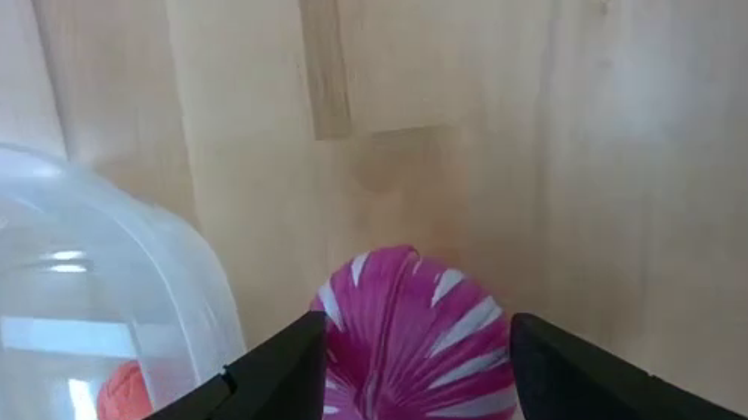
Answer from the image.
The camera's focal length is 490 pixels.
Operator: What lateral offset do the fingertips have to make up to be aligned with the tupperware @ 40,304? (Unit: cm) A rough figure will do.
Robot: 13 to the left
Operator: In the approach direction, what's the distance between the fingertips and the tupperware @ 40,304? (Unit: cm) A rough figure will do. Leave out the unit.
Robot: 6
